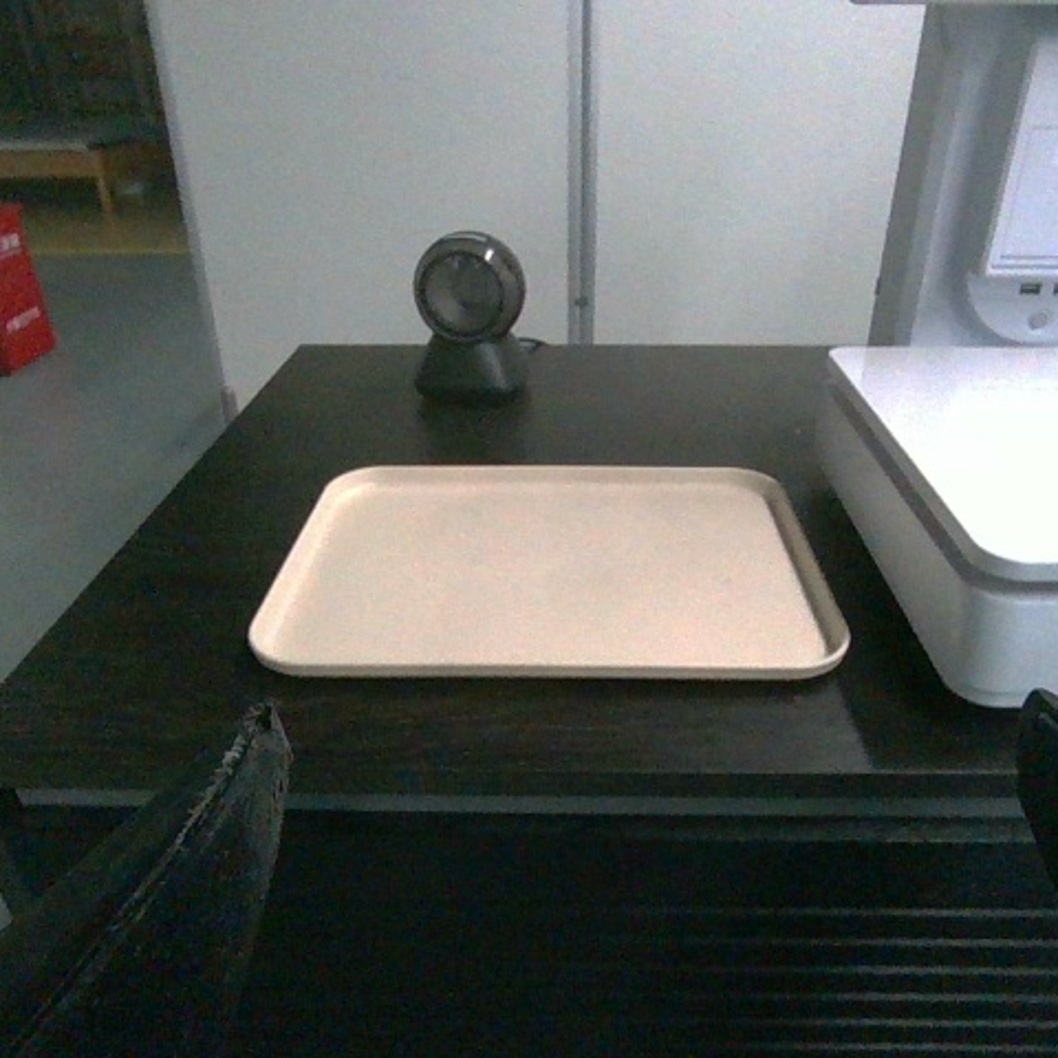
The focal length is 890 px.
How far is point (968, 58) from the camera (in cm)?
57.9
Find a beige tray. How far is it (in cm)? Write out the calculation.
Pixel: (422, 571)
Edge pixels: (281, 570), (821, 574)
Span in the image = √((821 − 281)² + (574 − 570)²) = 540 px
Real span ≈ 29.8 cm
Depth = focal length × real span ÷ span in the image = 890 × 29.8 ÷ 540 = 49.1 cm
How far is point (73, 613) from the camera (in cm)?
47.4
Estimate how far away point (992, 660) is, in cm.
37.3
